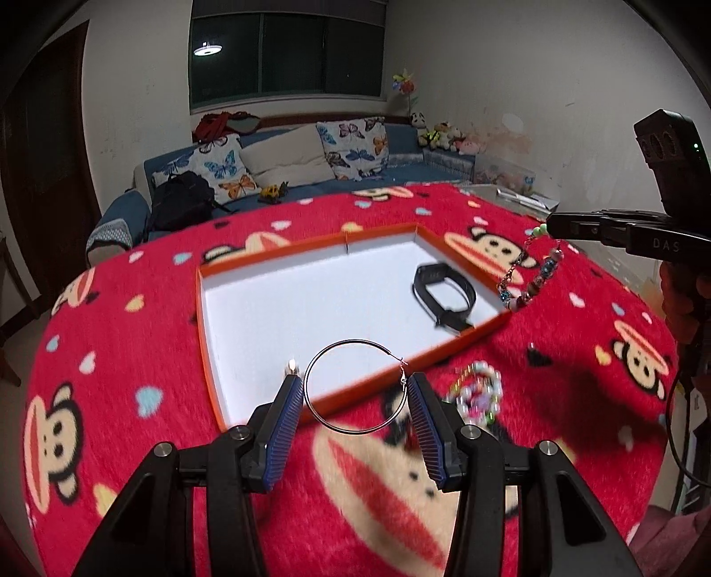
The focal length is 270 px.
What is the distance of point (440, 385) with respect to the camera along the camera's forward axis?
21.0 cm

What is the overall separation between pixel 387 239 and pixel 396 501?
0.31m

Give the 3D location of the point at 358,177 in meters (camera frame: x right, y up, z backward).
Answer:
(0.015, 0.907, -1.731)

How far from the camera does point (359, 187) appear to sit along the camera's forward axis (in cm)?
157.7

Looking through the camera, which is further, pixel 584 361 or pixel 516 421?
pixel 584 361

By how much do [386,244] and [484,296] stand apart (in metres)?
0.15

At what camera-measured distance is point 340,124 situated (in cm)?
163.1

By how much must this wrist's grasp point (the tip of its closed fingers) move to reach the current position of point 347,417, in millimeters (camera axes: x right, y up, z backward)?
(-6, -43, -56)

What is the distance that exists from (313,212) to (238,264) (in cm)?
21.2

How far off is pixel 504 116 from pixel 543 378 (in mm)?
2242

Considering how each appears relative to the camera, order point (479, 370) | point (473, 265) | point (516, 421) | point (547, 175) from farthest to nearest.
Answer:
point (547, 175) > point (473, 265) > point (479, 370) > point (516, 421)

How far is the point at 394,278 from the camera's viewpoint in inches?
12.34

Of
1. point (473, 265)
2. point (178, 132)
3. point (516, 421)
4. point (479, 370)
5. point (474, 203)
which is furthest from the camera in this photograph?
point (178, 132)

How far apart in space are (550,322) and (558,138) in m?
1.97

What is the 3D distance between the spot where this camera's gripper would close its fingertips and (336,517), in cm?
9.4

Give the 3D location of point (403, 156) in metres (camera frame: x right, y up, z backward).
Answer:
(0.402, 1.309, -2.054)

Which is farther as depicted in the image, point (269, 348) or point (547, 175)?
point (547, 175)

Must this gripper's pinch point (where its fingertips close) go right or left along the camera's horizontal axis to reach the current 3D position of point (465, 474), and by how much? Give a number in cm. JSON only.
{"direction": "right", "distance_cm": 3.1}

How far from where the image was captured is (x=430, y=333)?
0.25 meters

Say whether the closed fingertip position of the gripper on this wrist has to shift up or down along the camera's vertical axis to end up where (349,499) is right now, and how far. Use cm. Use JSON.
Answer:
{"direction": "down", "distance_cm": 8.5}

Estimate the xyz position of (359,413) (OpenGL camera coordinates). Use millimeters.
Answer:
(2, -76, -189)

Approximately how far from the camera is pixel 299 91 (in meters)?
2.01

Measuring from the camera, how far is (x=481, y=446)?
0.07 metres

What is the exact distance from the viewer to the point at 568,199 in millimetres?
1389

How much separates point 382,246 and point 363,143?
70.54 inches

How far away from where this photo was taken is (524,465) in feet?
0.20

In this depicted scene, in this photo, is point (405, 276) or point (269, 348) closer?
point (269, 348)
